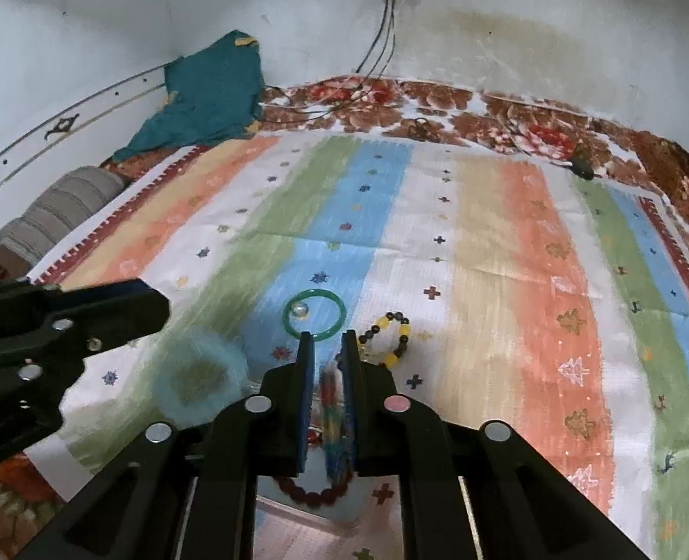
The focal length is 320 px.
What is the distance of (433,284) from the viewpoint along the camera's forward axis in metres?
0.380

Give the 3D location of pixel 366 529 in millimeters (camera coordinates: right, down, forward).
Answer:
(19, 194, 195)

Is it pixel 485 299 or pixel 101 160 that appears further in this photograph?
pixel 101 160

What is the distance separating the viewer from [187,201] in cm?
56.7

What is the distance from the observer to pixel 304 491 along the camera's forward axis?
22.5 cm

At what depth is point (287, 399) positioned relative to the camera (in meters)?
0.083

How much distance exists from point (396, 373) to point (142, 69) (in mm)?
1324

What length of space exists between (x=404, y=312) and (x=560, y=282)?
0.233m

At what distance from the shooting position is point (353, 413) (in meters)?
0.080

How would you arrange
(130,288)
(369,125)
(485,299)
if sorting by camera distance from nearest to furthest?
(130,288) < (485,299) < (369,125)

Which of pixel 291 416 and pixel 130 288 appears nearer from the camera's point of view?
pixel 291 416

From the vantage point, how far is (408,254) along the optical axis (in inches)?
16.78

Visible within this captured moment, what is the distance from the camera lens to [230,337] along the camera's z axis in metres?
0.345

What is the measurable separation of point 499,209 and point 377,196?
213 millimetres

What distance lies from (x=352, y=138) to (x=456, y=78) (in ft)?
1.465

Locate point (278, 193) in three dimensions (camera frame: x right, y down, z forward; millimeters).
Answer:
(-119, -155, 561)

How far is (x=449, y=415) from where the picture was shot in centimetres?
26.9

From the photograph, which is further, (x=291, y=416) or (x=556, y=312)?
(x=556, y=312)

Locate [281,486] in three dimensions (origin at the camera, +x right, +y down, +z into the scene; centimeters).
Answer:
(-5.1, 17.4, 22.8)

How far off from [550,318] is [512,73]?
32.30 inches

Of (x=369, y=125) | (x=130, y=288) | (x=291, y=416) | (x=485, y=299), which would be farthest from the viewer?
(x=369, y=125)

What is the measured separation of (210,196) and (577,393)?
0.658 m

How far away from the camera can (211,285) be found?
15.97 inches
